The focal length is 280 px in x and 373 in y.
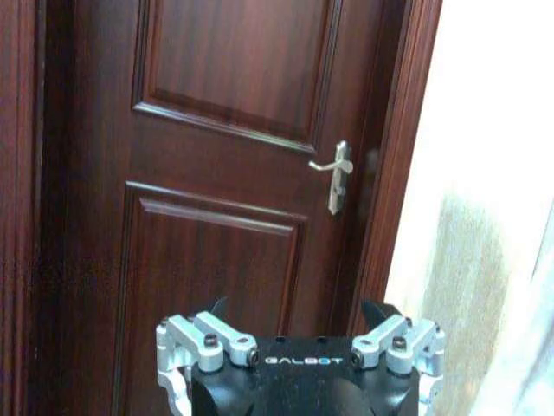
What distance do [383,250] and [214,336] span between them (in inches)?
24.41

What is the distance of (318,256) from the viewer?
0.799m

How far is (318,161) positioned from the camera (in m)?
0.757

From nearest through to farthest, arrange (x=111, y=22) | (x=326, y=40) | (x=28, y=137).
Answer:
(x=28, y=137) < (x=111, y=22) < (x=326, y=40)

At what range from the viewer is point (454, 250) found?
0.769 meters

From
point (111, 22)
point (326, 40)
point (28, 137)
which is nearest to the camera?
point (28, 137)

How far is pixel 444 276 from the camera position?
30.53 inches

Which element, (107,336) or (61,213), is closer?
(61,213)

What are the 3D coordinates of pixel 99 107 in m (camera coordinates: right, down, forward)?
(-0.404, -0.175, 0.633)

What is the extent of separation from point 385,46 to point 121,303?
823 millimetres

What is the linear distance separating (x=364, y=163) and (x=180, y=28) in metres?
0.510

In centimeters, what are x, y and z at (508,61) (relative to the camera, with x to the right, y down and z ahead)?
(58.0, -28.5, 71.7)

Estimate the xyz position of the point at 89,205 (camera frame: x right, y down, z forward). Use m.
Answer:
(-0.446, -0.010, 0.660)

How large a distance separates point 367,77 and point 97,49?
641mm

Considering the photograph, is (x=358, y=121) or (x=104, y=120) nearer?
(x=104, y=120)

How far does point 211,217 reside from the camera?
72.1 cm

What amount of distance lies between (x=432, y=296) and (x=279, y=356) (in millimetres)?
759

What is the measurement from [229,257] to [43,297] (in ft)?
1.327

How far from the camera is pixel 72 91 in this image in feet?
1.999

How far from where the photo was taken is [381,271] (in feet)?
2.309

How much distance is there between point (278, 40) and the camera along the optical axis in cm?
68.6

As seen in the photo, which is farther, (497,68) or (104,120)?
(497,68)

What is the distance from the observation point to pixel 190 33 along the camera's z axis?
2.124ft
